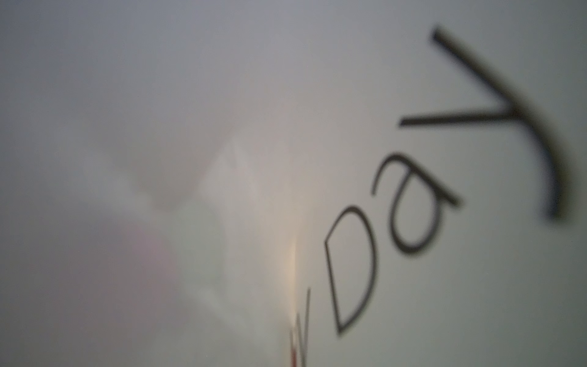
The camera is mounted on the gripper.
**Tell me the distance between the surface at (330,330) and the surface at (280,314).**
The real-world distance between the surface at (330,330) and the surface at (280,314) is approximately 7.0 centimeters.

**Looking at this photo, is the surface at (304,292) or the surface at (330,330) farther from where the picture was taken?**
Of the two, the surface at (304,292) and the surface at (330,330), the farther is the surface at (304,292).

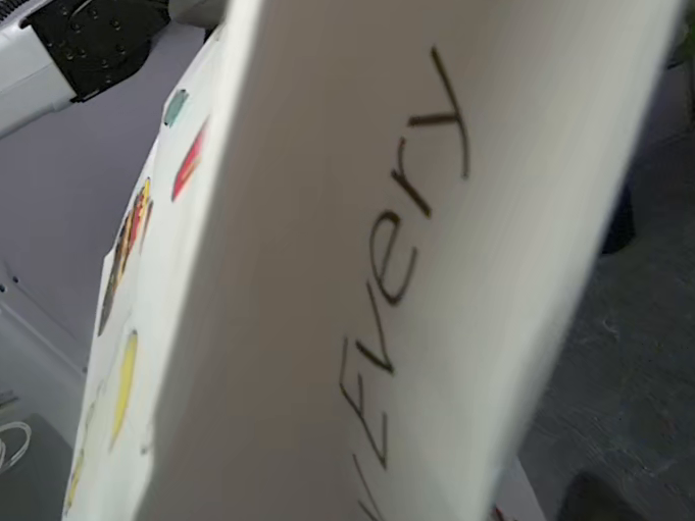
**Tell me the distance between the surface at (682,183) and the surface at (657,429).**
The real-world distance between the surface at (682,183) and the surface at (657,429) is approximately 33.8 centimeters.

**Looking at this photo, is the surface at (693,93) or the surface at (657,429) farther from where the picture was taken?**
Of the two, the surface at (693,93) and the surface at (657,429), the farther is the surface at (693,93).

